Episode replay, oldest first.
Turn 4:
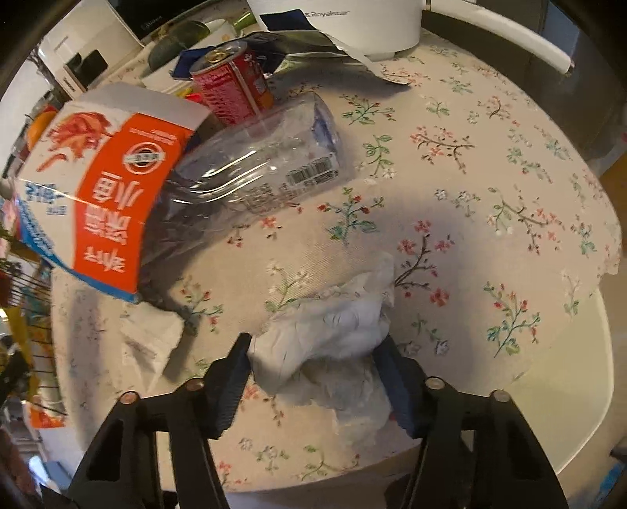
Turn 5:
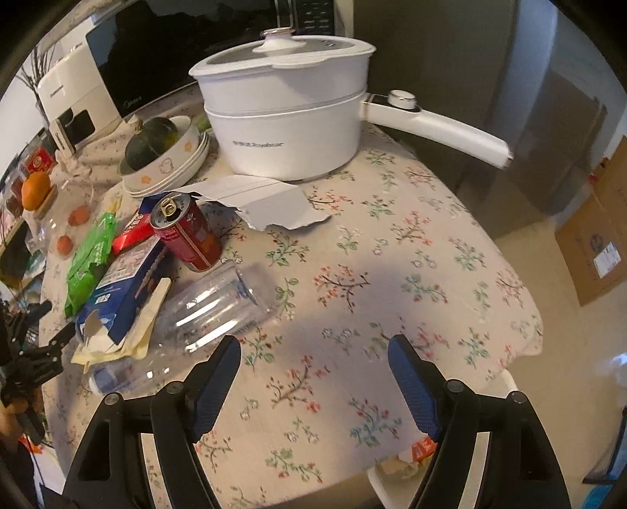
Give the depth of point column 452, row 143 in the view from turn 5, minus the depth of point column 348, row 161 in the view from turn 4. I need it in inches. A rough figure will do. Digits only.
3
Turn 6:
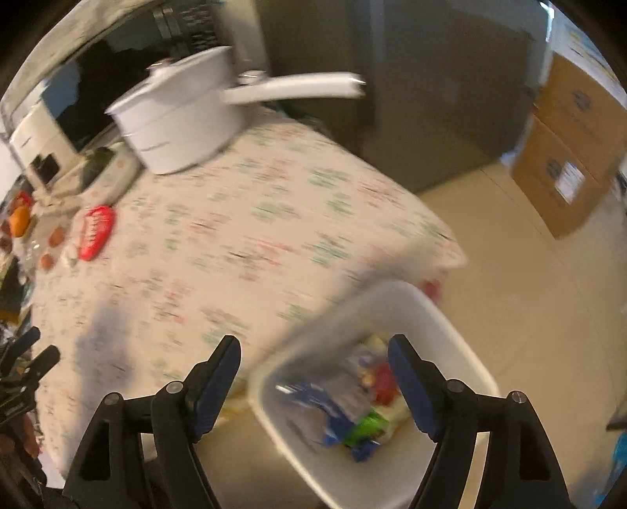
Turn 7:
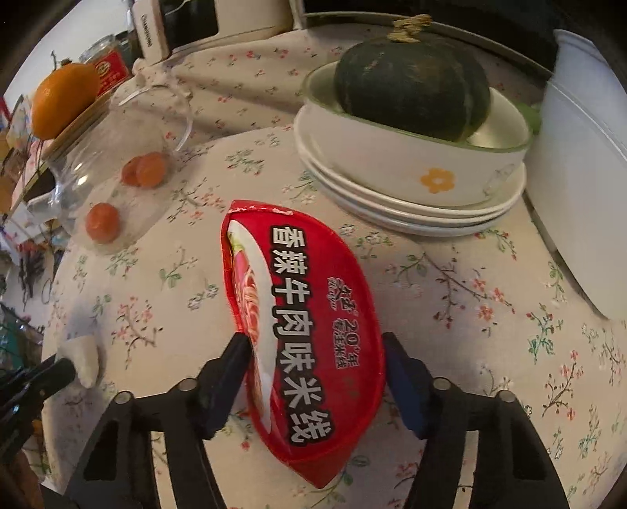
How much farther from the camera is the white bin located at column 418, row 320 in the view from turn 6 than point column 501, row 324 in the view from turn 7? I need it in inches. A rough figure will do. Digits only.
6
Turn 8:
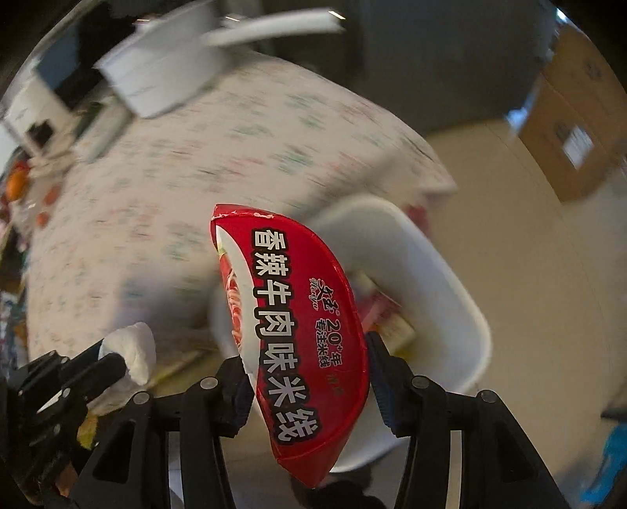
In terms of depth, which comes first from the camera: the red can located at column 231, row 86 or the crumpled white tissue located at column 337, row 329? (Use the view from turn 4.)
crumpled white tissue
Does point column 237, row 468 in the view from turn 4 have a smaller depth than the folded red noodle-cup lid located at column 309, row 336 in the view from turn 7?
No
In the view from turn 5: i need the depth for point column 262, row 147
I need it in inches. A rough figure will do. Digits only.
10
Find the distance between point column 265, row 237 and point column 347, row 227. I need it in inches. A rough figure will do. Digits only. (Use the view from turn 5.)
4
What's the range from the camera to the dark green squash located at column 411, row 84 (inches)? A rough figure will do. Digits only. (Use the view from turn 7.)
3
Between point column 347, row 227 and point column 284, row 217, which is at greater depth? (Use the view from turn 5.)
point column 347, row 227
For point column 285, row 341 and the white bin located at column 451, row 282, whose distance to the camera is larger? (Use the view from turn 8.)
white bin located at column 451, row 282
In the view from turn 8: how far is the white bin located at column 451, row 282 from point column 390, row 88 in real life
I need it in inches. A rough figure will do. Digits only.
16
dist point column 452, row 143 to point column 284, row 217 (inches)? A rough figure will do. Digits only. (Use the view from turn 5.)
9
